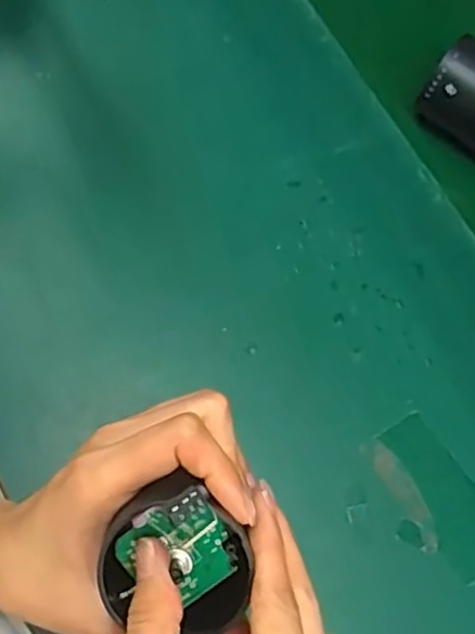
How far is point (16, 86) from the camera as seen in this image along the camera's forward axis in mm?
519

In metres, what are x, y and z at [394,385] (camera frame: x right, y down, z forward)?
(0.097, 0.044, 0.456)

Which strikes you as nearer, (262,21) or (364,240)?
(364,240)

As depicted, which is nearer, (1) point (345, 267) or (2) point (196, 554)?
(2) point (196, 554)

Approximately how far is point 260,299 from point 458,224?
0.478 ft

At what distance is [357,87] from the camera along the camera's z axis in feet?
1.785

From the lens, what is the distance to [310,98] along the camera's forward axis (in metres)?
0.536

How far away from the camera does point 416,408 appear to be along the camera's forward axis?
17.76 inches

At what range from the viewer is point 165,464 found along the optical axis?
241 mm

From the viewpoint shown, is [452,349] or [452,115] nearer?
[452,349]

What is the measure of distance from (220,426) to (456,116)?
34.4cm

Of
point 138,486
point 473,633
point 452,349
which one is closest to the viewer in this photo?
point 138,486

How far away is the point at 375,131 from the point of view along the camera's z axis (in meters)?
0.531

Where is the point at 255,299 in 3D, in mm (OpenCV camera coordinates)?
(11, -10, 472)

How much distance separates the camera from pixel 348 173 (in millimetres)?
514

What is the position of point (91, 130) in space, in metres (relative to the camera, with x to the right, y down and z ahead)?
(-0.105, -0.131, 0.520)

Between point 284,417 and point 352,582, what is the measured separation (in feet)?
0.346

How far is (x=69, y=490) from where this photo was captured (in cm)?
25.0

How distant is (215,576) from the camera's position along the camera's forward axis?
0.836 feet

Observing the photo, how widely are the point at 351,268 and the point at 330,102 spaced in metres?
0.129

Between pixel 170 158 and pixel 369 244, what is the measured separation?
149 millimetres

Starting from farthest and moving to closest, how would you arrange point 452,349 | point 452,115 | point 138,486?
1. point 452,115
2. point 452,349
3. point 138,486

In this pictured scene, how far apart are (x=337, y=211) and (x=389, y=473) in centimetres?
17.8
